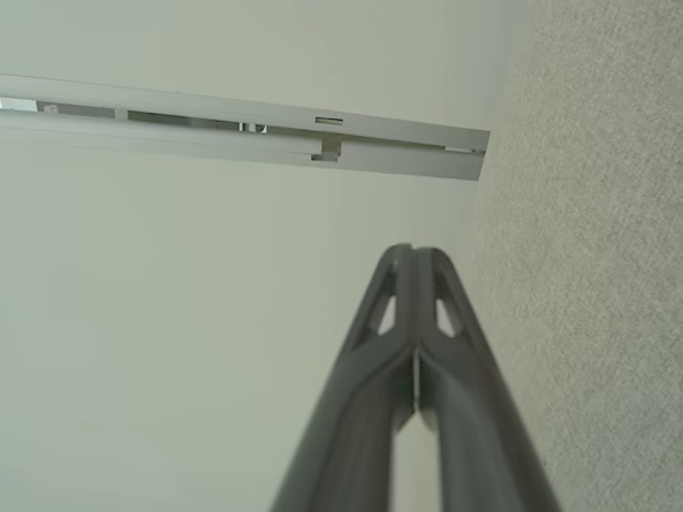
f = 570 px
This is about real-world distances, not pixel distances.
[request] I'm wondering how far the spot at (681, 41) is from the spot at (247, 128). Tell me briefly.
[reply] About 0.568 m, straight-line.
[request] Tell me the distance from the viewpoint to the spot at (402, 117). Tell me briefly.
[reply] Roughly 0.690 m from the viewpoint.
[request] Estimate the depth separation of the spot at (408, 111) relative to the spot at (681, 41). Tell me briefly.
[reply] By about 0.499 m.
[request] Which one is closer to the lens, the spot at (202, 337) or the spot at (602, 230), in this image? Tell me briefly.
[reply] The closer one is the spot at (602, 230).
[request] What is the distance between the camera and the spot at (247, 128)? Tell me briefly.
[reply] 0.698 m.
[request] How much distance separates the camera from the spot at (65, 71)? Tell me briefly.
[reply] 0.649 m from the camera.
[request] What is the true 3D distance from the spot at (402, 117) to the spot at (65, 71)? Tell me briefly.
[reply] 0.385 m or so.
